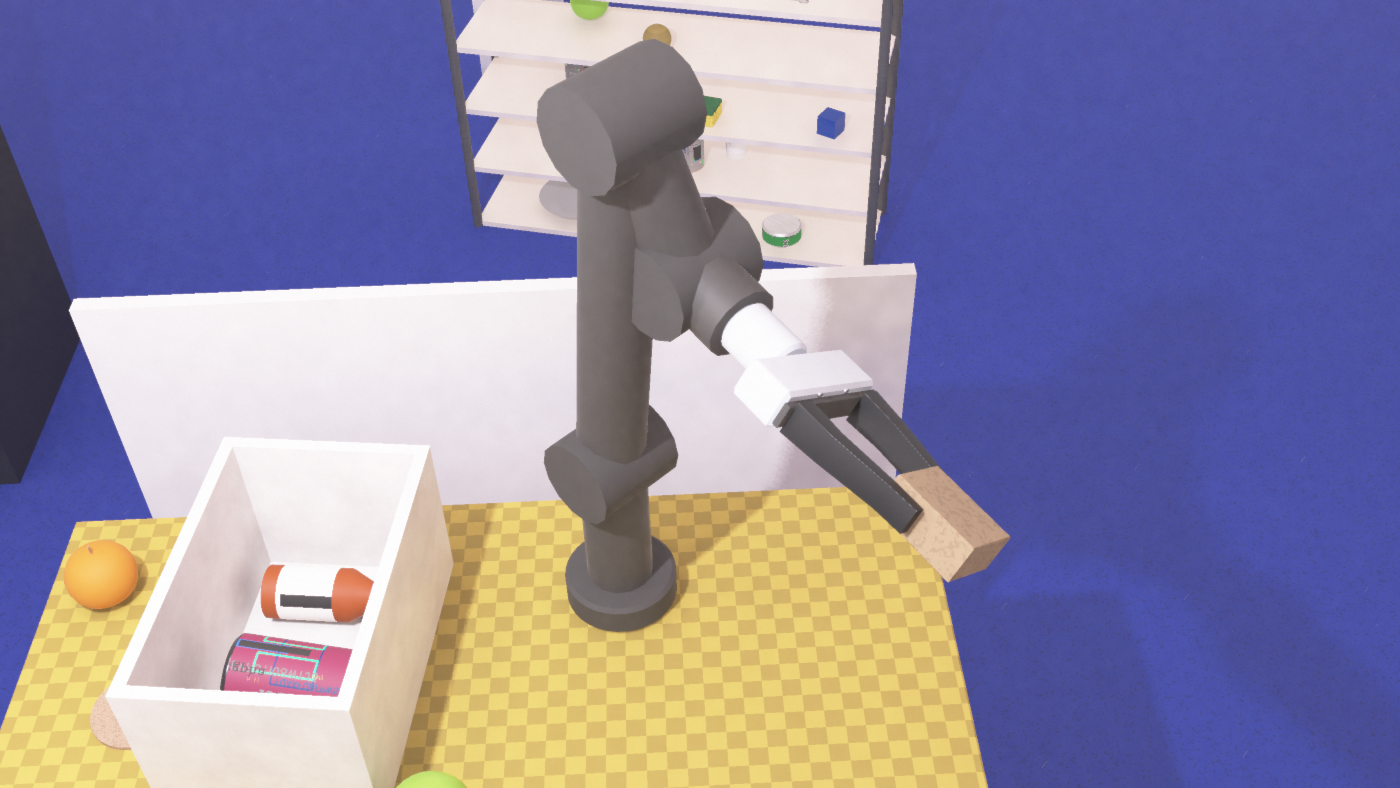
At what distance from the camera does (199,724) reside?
3.882 feet

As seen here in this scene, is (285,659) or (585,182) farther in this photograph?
(285,659)

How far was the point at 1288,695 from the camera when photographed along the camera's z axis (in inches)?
88.20

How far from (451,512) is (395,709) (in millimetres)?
295

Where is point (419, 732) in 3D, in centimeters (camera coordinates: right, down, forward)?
(-25.9, 31.2, 133.8)

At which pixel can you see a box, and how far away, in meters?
[950, 525], 0.987 meters

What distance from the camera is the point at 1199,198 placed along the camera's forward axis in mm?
3214

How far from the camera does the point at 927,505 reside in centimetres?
99.7

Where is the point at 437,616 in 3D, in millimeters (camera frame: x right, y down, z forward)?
(-259, 219, 1429)

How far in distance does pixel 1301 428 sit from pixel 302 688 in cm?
203.8

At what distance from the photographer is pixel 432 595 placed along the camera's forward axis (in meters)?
1.406

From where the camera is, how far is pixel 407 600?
1.315m

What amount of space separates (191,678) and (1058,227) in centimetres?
230.0

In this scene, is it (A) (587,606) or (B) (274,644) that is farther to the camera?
(A) (587,606)

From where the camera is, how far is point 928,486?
1017 millimetres

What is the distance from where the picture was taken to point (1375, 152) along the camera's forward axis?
3.335 meters

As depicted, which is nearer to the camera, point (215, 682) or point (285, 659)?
point (285, 659)

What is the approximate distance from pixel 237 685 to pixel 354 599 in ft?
0.546
